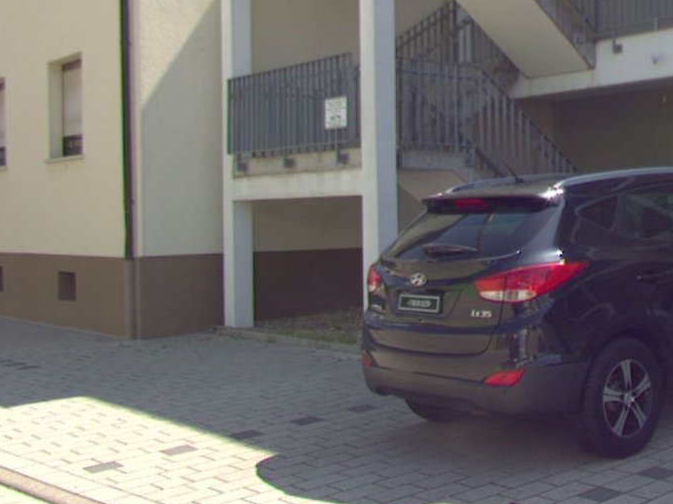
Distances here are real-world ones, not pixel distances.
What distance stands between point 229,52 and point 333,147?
6.04 feet

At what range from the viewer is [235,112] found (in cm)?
1249

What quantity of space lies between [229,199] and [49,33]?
13.6 ft

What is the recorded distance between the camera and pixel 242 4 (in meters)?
12.6

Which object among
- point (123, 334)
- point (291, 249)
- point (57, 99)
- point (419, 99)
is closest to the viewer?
point (419, 99)

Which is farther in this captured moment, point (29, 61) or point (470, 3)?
point (29, 61)

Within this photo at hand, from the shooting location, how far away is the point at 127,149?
12.7 m

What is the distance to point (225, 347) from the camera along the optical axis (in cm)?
1106

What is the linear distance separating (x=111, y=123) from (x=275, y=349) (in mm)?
4259

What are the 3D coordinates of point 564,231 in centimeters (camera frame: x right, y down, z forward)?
(126, -10, 542)

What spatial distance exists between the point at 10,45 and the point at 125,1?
4.32 m

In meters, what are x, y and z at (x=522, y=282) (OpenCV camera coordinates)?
(1.02, 0.17, 5.40)

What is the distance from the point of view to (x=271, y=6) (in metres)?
13.4

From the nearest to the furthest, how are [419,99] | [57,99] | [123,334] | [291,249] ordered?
[419,99] < [123,334] < [291,249] < [57,99]

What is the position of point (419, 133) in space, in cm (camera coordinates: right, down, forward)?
(88, -122, 1057)

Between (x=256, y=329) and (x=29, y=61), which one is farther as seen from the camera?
(x=29, y=61)

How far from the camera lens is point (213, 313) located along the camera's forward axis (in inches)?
517

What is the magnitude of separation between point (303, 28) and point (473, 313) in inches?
345

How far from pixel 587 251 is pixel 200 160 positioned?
8.14m

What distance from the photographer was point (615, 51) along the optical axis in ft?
39.1

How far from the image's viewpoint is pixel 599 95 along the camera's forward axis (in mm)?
15164

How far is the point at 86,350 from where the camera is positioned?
11.5m
